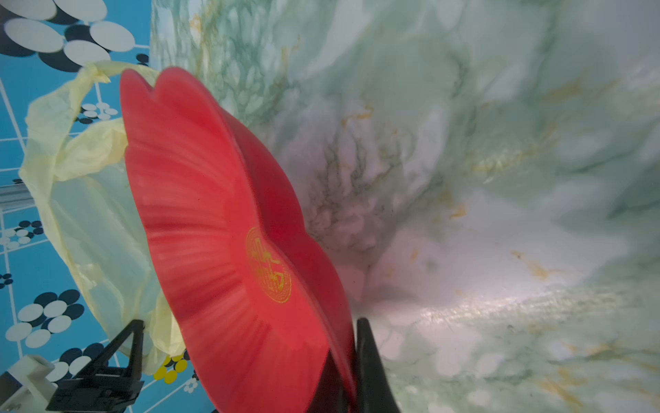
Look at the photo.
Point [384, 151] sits 14.6 cm from the camera.
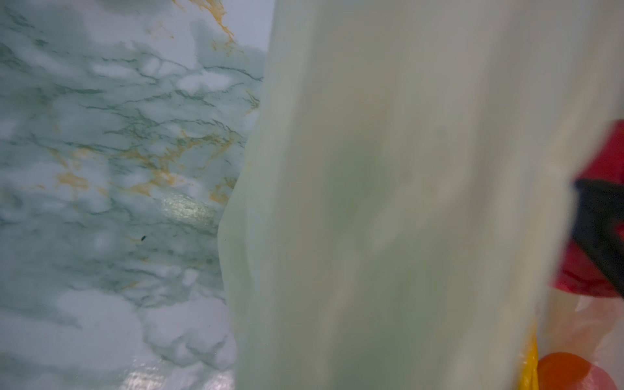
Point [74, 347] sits 10.5 cm from the camera.
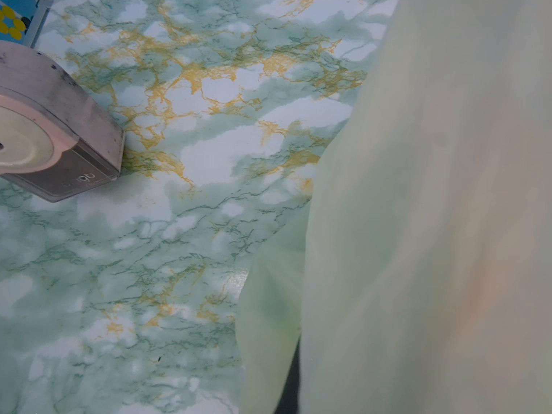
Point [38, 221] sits 24.4 cm from the camera.
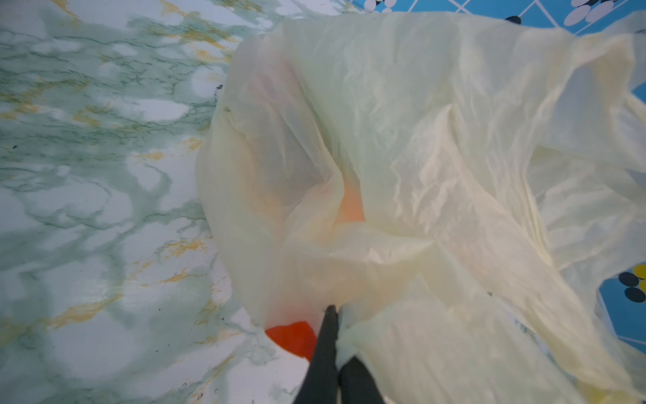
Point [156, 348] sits 16.6 cm from the camera.
